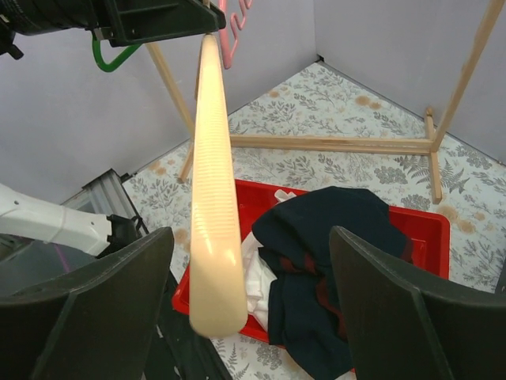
(1) sideways offset the white cloth @ x=258, y=276 vs gripper
Solution: 1 cm to the right.
(2) The navy cloth @ x=306, y=321, relative to the gripper: left side or right side?
Solution: Right.
(3) I need the approach-axis distance from the fingertips to the white cloth @ x=258, y=276.
Solution: 16 cm.
(4) How far ahead of your fingertips is the navy cloth @ x=306, y=321, counting only the way the gripper faces?
Solution: 7 cm.
